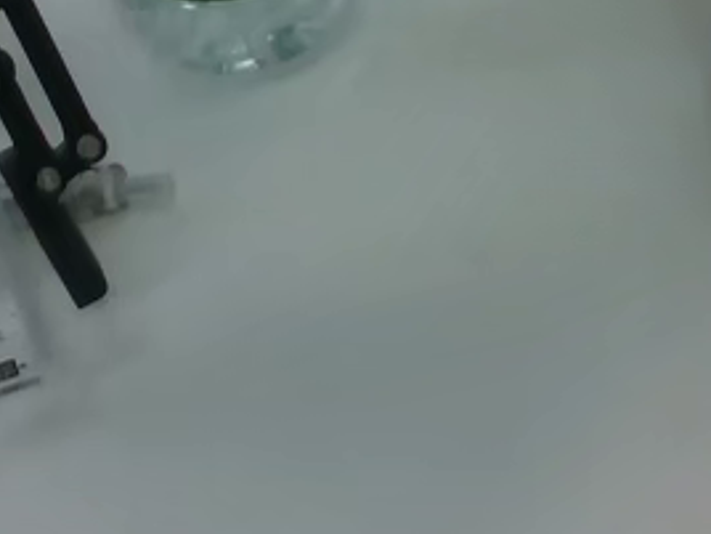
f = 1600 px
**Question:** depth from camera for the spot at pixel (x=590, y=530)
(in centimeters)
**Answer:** About 30.9 centimeters from the camera.

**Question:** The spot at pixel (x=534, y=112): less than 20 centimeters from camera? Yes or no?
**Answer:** No.

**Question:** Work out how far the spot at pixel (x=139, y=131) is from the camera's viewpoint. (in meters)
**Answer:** Looks like 0.386 meters.

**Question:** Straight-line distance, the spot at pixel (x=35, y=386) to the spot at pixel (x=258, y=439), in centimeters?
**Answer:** They're about 5.1 centimeters apart.

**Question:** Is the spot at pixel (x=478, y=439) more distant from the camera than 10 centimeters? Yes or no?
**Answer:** Yes.

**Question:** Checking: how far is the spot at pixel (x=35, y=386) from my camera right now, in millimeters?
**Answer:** It's 343 millimeters away.

